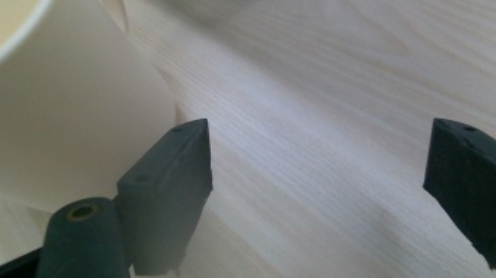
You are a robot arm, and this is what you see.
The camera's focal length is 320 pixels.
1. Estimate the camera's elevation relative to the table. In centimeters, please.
It's 14.7 centimetres up.
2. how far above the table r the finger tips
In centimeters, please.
The tips are 4.4 centimetres up.
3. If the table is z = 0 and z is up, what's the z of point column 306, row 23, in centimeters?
It's 0.0 centimetres up.
